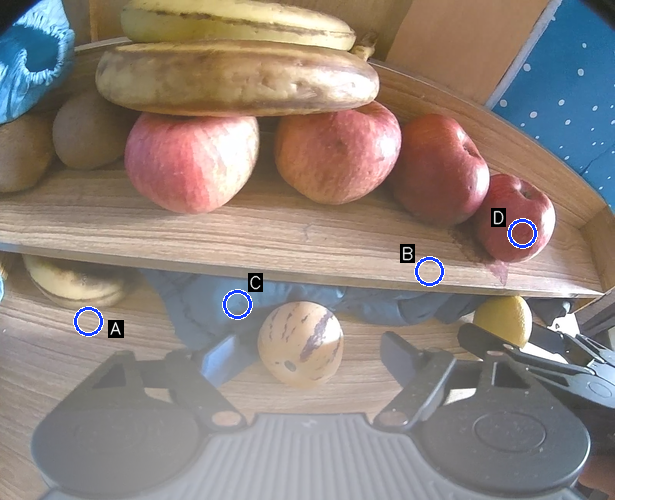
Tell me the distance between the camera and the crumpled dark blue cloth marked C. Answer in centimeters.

15.0

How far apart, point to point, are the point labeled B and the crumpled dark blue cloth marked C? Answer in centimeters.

11.2

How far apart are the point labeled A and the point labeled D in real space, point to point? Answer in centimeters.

29.8

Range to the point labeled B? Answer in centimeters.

15.9

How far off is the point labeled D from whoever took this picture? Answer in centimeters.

14.5

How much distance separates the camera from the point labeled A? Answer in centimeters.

15.1

